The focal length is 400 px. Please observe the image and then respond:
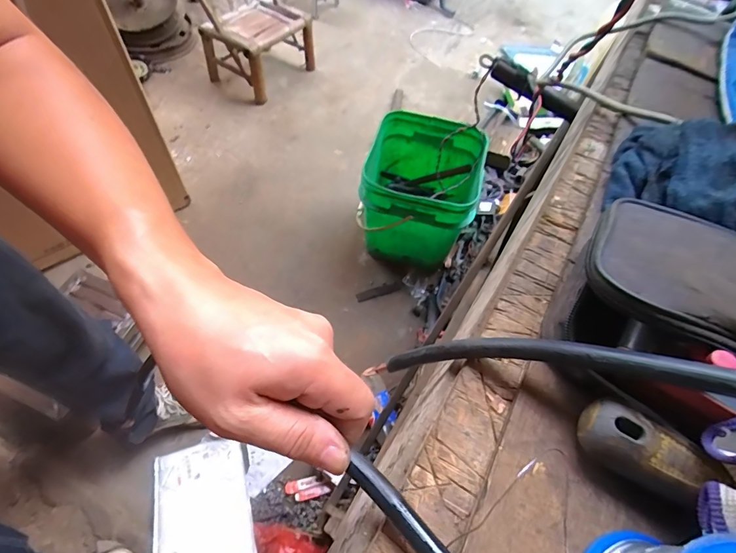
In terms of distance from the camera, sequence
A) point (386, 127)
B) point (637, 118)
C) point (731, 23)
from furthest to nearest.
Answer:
1. point (386, 127)
2. point (731, 23)
3. point (637, 118)

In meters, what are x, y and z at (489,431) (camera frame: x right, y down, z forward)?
(0.069, 0.088, 0.227)

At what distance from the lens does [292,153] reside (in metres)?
1.490

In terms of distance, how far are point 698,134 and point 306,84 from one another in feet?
5.762

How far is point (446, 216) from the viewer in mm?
975

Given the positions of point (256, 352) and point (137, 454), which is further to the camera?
point (137, 454)

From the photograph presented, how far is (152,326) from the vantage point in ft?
0.636

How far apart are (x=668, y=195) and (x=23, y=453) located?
1.257 m

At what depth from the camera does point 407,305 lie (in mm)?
1180

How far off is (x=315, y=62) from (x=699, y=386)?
192.1 centimetres

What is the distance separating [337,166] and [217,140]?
0.502 meters

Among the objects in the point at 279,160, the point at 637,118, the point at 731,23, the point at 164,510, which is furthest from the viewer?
the point at 279,160

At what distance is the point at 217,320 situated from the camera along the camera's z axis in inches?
7.68

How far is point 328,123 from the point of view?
1.637 metres

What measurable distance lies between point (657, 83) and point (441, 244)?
0.723 m

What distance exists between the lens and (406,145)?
118.6 centimetres

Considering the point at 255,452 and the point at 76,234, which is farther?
the point at 255,452

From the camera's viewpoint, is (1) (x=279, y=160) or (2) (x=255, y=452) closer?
(2) (x=255, y=452)

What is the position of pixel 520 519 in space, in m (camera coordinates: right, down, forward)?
(0.075, 0.120, 0.198)

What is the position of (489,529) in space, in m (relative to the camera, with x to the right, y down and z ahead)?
(0.059, 0.123, 0.193)

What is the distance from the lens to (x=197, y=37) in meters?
1.762

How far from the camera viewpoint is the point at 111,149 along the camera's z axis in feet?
0.837

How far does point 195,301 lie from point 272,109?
158.6 cm
